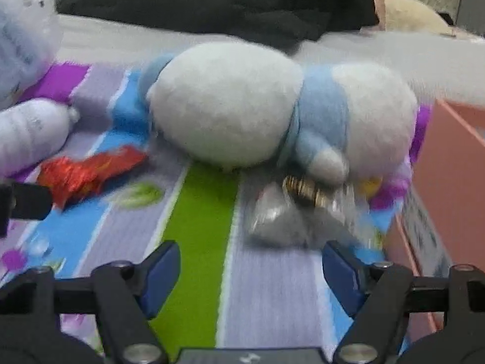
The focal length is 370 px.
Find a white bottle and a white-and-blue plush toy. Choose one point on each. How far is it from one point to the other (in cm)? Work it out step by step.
White bottle: pixel (15, 138), depth ≈ 27.1 cm
White-and-blue plush toy: pixel (238, 104), depth ≈ 27.5 cm
Difference in the image plane ≈ 19.5 cm
Depth difference = 27.5 − 27.1 = 0.4 cm
Distance = √(difference in the image plane² + depth difference²) = √(19.5² + 0.4²) = 19.5 cm
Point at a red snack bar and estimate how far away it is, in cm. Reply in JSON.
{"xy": [70, 181], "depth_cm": 26.6}
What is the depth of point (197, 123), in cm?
28.3
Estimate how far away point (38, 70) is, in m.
0.326
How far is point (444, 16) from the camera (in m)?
1.158
